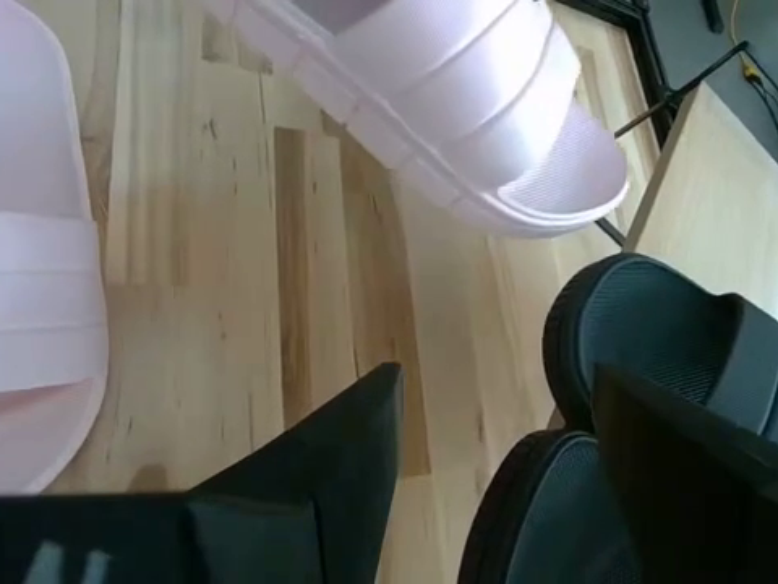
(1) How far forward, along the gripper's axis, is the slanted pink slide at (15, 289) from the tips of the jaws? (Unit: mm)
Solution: 97mm
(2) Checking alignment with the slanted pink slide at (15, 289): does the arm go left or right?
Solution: Left
